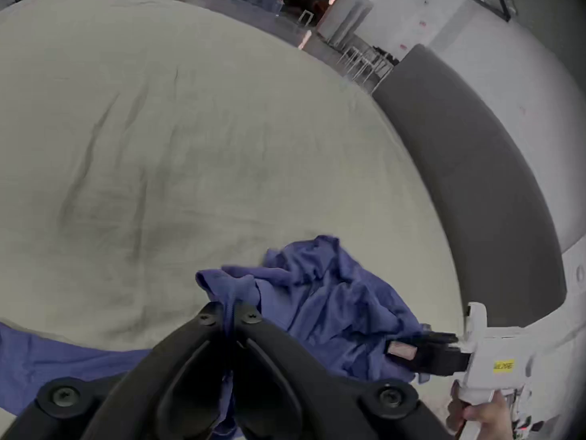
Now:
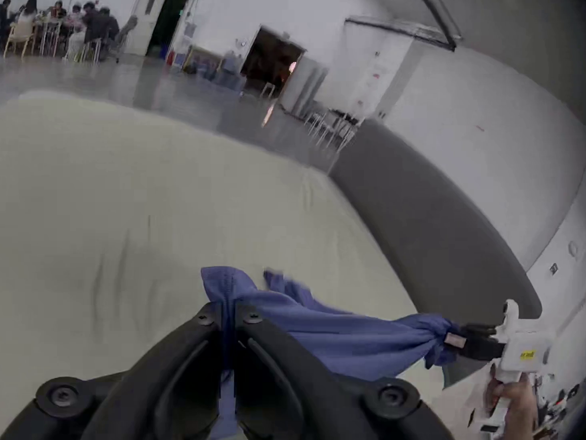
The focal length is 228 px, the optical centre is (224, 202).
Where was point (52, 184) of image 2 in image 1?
[66, 48]
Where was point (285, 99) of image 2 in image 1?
[324, 28]
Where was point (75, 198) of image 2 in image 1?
[91, 58]
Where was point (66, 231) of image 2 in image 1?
[75, 85]
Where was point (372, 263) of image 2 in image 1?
[415, 189]
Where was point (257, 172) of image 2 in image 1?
[300, 68]
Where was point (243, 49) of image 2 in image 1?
out of view
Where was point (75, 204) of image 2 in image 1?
[90, 62]
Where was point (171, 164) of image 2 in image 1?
[206, 41]
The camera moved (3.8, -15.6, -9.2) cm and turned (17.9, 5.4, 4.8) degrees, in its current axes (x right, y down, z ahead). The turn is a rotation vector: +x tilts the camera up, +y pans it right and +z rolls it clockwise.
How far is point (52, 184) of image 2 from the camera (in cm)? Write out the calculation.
Same point in image 1: (66, 48)
Lens distortion: too large to triangulate
Depth: about 52.4 cm
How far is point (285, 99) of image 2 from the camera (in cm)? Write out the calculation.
Same point in image 1: (324, 28)
Lens distortion: too large to triangulate
Depth: about 647.0 cm
